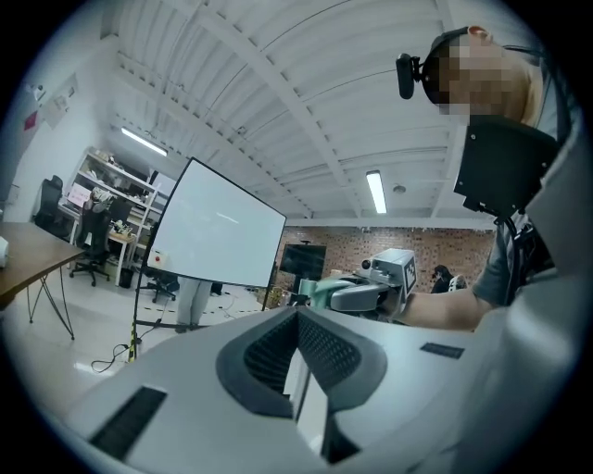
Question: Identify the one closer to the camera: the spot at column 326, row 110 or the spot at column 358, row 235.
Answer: the spot at column 326, row 110

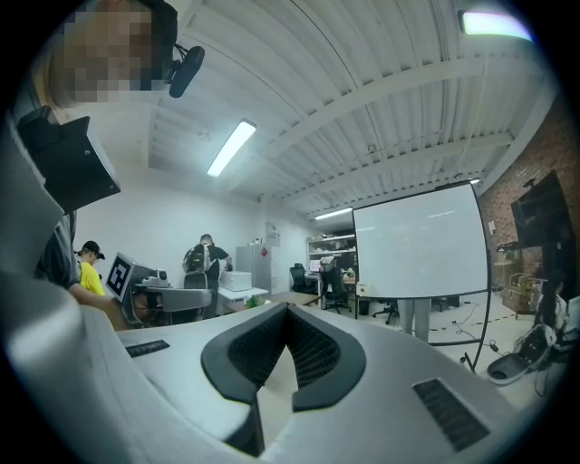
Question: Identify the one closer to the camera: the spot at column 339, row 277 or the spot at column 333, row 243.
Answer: the spot at column 339, row 277

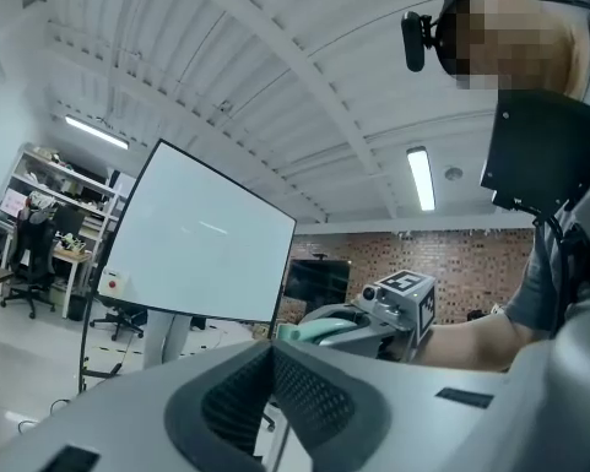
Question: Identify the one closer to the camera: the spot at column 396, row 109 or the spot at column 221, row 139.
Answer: the spot at column 396, row 109

